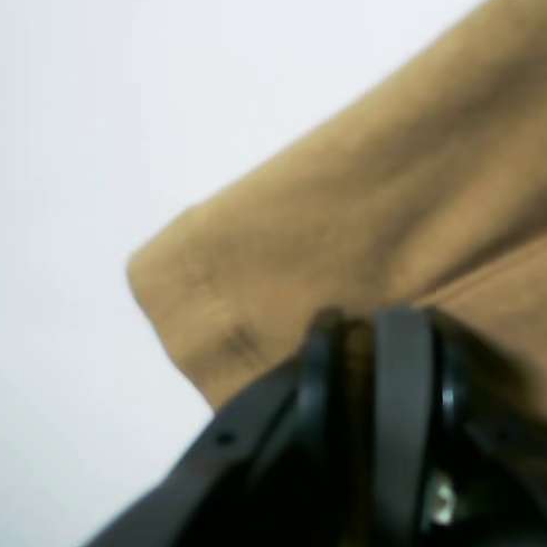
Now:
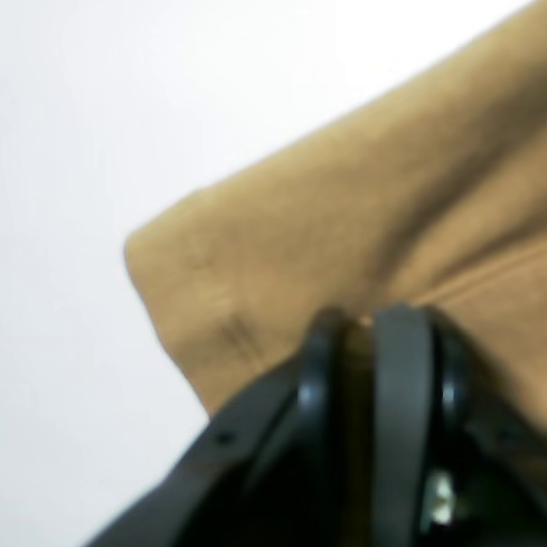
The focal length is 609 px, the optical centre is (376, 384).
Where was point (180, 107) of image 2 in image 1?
out of view
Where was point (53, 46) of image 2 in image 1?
out of view
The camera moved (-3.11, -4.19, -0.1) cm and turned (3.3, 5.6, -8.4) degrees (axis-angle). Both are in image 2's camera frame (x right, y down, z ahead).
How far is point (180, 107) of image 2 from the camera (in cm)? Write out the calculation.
Match in image 1: out of view, so can't triangulate
Estimated depth ≈ 12.6 cm
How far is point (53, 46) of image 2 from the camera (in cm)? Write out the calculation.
Match in image 1: out of view, so can't triangulate
Estimated depth ≈ 13.5 cm
